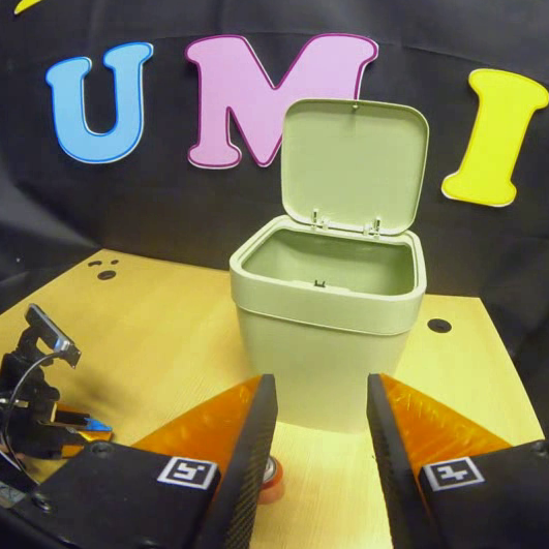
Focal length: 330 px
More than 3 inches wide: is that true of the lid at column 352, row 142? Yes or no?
yes

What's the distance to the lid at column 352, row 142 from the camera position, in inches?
about 16.0 inches

